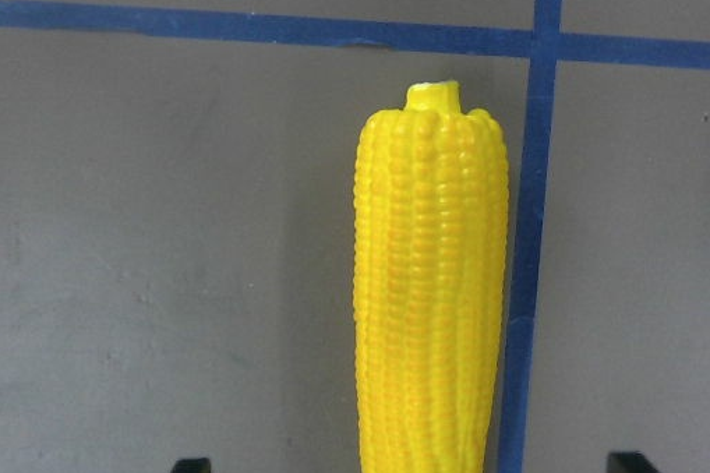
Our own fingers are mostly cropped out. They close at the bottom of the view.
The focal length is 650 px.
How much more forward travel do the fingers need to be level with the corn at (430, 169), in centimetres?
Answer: 4.1 centimetres
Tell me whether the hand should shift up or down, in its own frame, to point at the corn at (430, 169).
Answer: up
